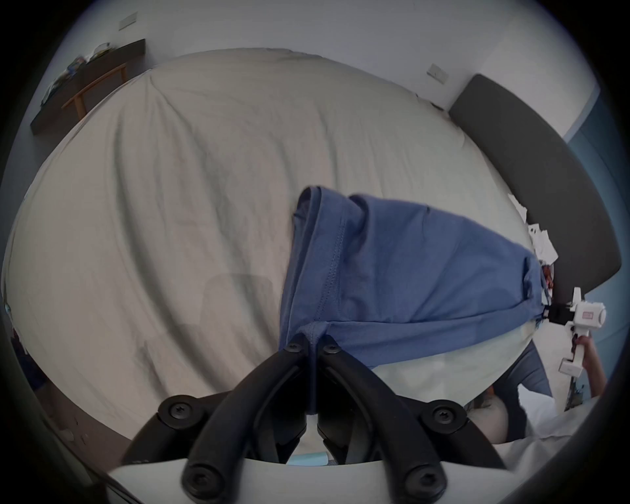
Operator: What depth would a depth sensor at the camera report for the spot at pixel column 432, row 148? Reply in plain English.
Robot: The spot at pixel column 432, row 148 sits 14.0 inches from the camera.
Operator: camera to the spot at pixel column 449, row 258 distance pls
Reply in plain English.
Robot: The spot at pixel column 449, row 258 is at a depth of 6.9 inches.
Operator: Compute the norm of the vector from the spot at pixel column 239, row 232 to the spot at pixel column 449, row 258. Reply in plain English.
Robot: The spot at pixel column 239, row 232 and the spot at pixel column 449, row 258 sit about 8.5 inches from each other.
